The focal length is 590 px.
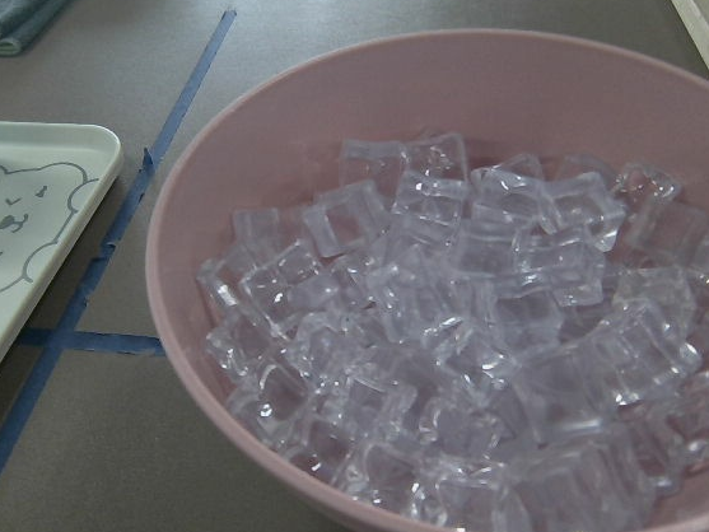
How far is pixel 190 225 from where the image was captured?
0.639 ft

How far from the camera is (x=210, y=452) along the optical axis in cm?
22.7

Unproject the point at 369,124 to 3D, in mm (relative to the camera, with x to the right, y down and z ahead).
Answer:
(7, -61, 255)

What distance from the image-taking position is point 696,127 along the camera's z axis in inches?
8.43

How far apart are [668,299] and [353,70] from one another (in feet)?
0.479

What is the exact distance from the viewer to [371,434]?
0.166 meters

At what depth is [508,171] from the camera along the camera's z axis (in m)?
0.249

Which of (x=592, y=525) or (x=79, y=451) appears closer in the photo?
(x=592, y=525)

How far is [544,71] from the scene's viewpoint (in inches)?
9.49

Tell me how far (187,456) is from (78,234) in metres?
0.142

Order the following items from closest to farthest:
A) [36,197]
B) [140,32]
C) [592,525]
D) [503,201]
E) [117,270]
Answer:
1. [592,525]
2. [503,201]
3. [117,270]
4. [36,197]
5. [140,32]

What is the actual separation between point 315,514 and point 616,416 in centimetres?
10.7

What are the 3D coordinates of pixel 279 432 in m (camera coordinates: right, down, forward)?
(-0.021, 0.046, 0.164)

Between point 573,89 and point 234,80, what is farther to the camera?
point 234,80

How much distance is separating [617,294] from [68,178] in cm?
29.9

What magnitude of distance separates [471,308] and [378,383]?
44mm

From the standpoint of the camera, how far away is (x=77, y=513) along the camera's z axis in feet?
0.702

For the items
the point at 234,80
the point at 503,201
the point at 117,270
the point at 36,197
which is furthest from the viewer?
the point at 234,80

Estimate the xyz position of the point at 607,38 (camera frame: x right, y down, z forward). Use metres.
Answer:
(0.177, -0.159, 0.418)

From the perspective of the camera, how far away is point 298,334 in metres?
0.188

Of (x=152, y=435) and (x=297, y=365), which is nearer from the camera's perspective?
(x=297, y=365)

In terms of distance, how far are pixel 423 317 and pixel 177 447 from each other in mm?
112

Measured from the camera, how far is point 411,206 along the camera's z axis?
232 millimetres
